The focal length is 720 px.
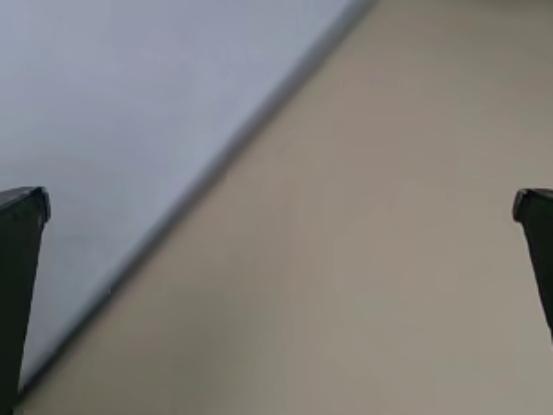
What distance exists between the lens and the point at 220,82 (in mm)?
302

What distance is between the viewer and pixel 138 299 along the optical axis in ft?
0.846

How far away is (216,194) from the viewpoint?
0.291m

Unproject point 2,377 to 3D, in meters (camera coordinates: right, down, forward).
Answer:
(-0.032, 0.020, 0.083)

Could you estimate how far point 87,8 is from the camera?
26.6cm

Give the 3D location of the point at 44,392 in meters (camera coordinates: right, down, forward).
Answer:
(-0.075, 0.060, 0.232)

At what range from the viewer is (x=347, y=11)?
1.198 ft

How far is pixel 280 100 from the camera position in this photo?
1.063 ft

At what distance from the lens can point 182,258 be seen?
0.889 ft

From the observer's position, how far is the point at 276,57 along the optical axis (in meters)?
0.326

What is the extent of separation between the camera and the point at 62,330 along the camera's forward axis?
0.244m
